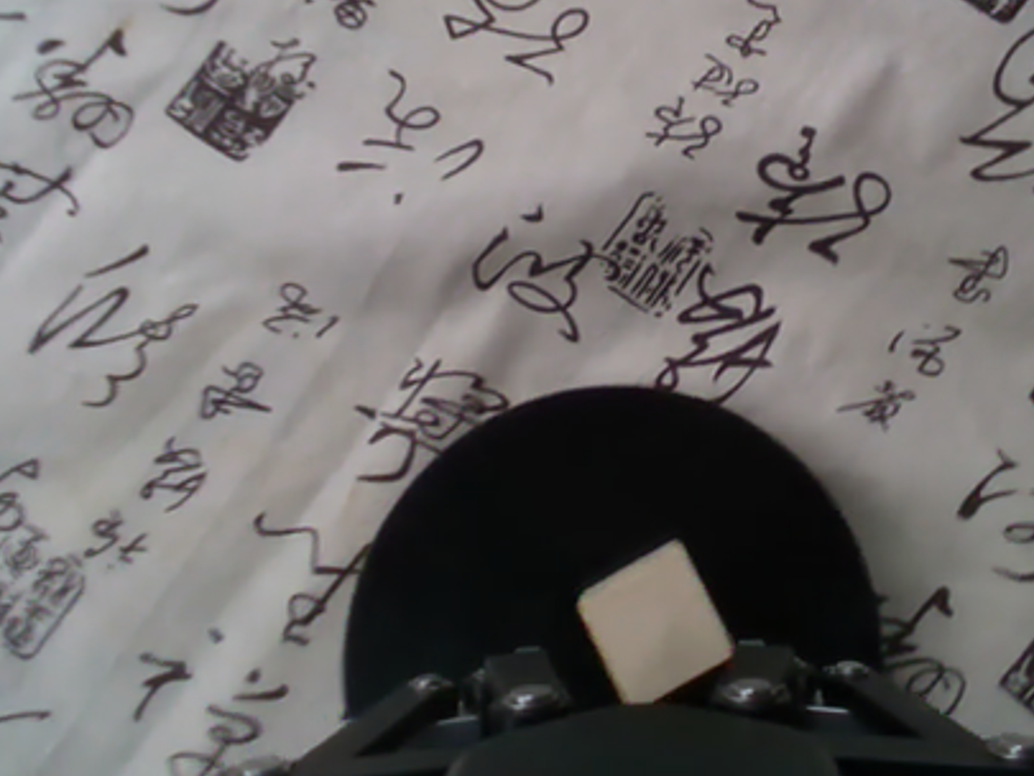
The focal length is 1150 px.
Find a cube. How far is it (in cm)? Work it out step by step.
Position in the image: (654, 621)
Edge pixels: (623, 568), (684, 683)
Size in the image = sqrt((684 - 623)**2 + (683 - 568)**2) = 130 px
Actual size ~ 3.4 cm
Depth = focal length * actual size / size in the image = 1150 * 3.4 / 130 = 30.1 cm
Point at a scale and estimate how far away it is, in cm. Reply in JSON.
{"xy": [527, 539], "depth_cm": 32.0}
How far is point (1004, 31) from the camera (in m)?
0.341
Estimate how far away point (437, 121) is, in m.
0.348
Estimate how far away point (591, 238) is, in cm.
34.2
